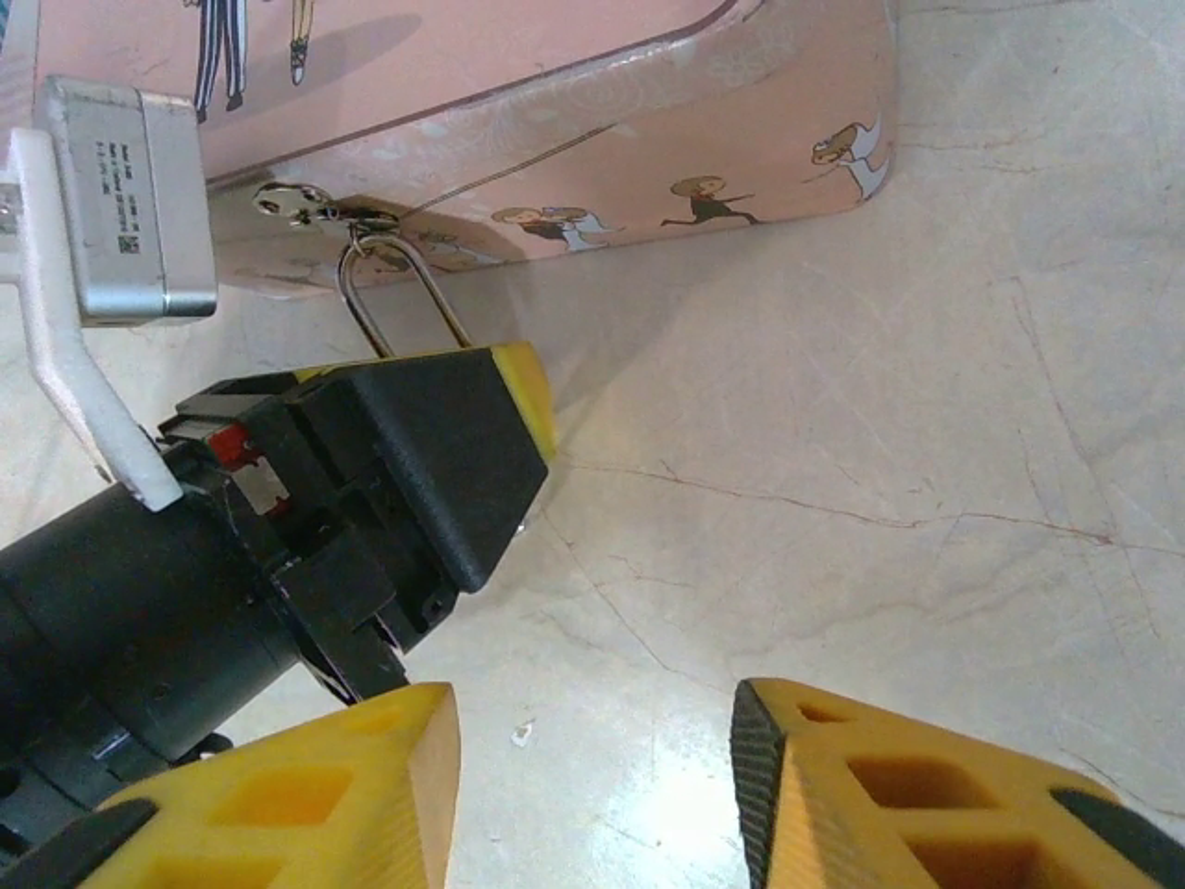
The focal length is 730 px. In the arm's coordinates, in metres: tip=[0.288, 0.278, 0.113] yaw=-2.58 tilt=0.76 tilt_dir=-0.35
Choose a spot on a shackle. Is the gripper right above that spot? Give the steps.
Shackle: at (400, 297)
Where the gripper would land: (798, 628)
Gap right in the image ~ -0.134 m
Gap up in the image ~ 0.108 m
Image right, in the arm's axes = (cos(yaw), sin(yaw)) = (cos(-2.58), sin(-2.58)) = (-0.846, -0.533)
Image up, in the arm's axes = (-sin(yaw), cos(yaw)) = (0.533, -0.846)
Move = gap right * image right + gap up * image up = -0.134 * (-0.846, -0.533) + 0.108 * (0.533, -0.846) = (0.171, -0.020) m
Target = tip + move = (0.288, 0.278) + (0.171, -0.020) = (0.459, 0.258) m
Length of the move = sqrt(0.171**2 + (-0.020)**2) = 0.172 m
Lined up (within 0.02 m)? 0.172 >= 0.02, so no
